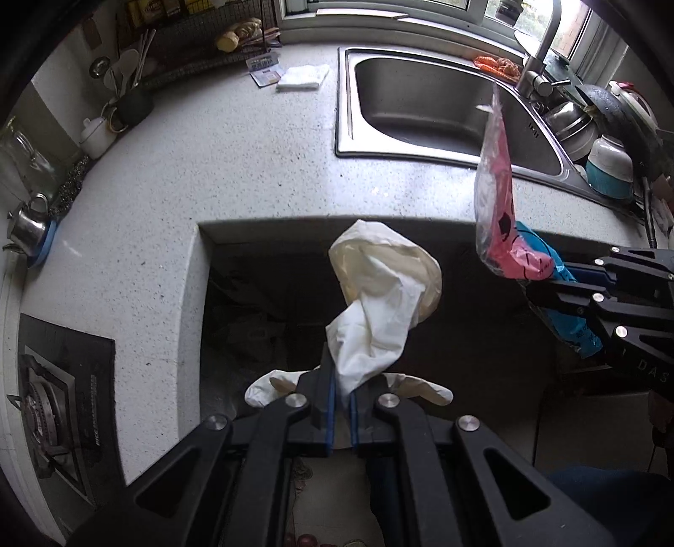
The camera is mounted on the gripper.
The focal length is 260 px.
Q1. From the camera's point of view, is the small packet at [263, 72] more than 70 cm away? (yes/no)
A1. No

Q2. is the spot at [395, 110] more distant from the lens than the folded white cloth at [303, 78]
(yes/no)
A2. Yes

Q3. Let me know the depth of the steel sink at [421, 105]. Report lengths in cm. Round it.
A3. 50 cm

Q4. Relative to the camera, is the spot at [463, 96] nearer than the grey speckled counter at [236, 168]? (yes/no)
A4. No

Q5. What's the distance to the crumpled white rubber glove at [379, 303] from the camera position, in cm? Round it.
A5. 10 cm

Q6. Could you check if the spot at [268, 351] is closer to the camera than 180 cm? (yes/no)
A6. Yes

